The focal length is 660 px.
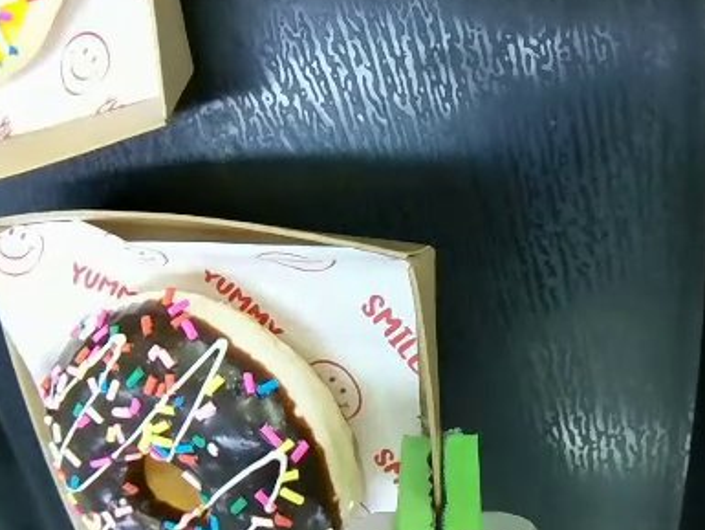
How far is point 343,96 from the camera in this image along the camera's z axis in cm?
16.5

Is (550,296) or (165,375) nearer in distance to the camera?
(165,375)

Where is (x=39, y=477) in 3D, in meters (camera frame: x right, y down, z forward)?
(-0.131, 0.085, 0.243)

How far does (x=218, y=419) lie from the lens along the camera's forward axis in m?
0.150

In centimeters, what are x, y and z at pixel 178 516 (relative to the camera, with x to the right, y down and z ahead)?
(-4.8, 6.6, 16.5)

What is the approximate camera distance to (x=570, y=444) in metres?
0.188

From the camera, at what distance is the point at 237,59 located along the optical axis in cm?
16.7

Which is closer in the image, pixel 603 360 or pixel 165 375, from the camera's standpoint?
pixel 165 375

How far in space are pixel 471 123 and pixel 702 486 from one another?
13.2 cm

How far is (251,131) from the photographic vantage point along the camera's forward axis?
0.173m

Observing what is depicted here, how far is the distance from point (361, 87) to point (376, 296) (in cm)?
5.5

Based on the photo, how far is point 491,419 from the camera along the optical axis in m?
0.190

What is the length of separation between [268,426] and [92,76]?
0.102 meters

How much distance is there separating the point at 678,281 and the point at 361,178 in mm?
90

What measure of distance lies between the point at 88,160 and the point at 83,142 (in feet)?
0.129

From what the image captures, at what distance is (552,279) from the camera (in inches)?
6.73

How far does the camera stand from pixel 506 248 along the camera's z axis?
170 mm

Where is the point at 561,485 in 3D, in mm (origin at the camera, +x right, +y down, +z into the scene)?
(65, 70, 194)

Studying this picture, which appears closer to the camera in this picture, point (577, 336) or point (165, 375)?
point (165, 375)

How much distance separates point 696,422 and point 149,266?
0.526 ft

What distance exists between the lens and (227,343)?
0.483 feet
